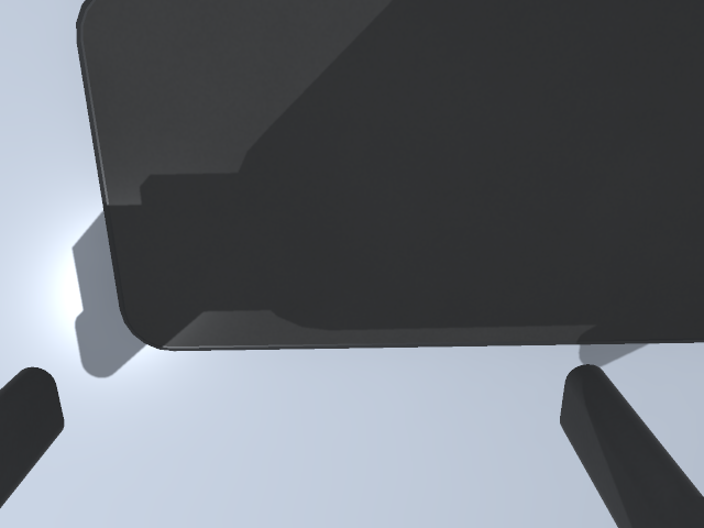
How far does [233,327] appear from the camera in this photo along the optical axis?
0.12 m

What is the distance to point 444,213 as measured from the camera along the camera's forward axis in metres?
0.11

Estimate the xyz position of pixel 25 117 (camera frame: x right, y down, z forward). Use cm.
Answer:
(-6.5, -2.9, 11.2)

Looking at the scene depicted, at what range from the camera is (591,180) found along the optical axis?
109 mm

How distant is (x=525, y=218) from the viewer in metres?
0.11

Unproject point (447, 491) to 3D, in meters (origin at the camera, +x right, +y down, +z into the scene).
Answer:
(0.024, 0.058, 0.144)

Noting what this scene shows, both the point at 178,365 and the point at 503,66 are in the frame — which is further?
the point at 178,365

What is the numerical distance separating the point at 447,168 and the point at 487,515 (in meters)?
0.09

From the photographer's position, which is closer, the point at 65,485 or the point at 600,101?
the point at 600,101

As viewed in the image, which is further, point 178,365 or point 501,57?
point 178,365

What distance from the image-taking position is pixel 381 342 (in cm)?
12.0

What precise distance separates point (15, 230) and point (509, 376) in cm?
11.6

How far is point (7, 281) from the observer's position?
123 mm

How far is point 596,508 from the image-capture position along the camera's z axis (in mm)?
146

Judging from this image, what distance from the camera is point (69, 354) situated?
0.13 meters

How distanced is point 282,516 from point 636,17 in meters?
0.14

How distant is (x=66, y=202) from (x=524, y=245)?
9.6 centimetres
